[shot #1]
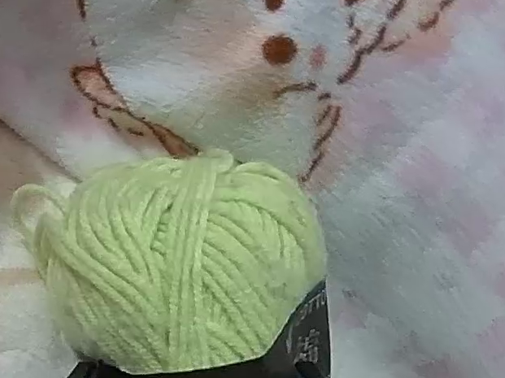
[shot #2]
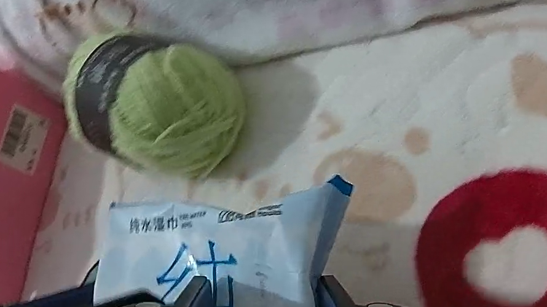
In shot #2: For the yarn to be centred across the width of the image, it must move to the right.
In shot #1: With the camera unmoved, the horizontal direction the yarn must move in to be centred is right.
